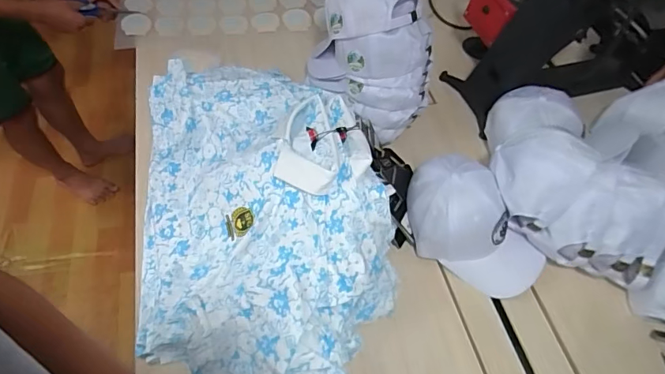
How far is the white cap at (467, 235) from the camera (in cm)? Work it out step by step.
Endpoints: (424, 162), (510, 298)
Actual size ≈ 27.9 cm
Apparent size = √((510 - 424)² + (298 - 162)²) = 161 px
Focal length ≈ 450 px
Distance = focal length · actual size / apparent size = 450 · 27.9 / 161 = 78.0 cm
